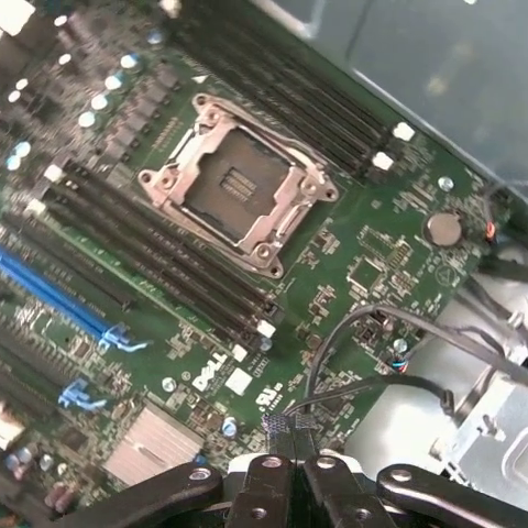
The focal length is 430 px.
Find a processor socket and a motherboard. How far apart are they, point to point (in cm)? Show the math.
Processor socket: at (239, 184), depth ≈ 25.4 cm
Motherboard: at (179, 198), depth ≈ 24.6 cm
Difference in the image plane ≈ 3.5 cm
Depth difference = 25.4 - 24.6 = 0.8 cm
Total distance = √(difference in the image plane² + depth difference²) = √(3.5² + 0.8²) = 3.6 cm
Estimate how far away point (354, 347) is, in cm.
25.9
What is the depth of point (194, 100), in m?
0.25
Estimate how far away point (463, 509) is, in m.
0.08
